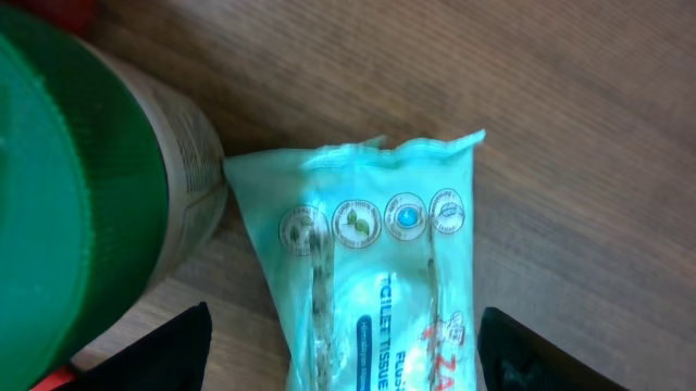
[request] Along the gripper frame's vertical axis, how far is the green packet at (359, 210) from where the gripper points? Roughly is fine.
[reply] You'd move 1in up.
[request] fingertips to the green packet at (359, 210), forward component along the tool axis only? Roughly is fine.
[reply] That'd be 1in.
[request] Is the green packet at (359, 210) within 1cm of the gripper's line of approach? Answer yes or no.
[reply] No.
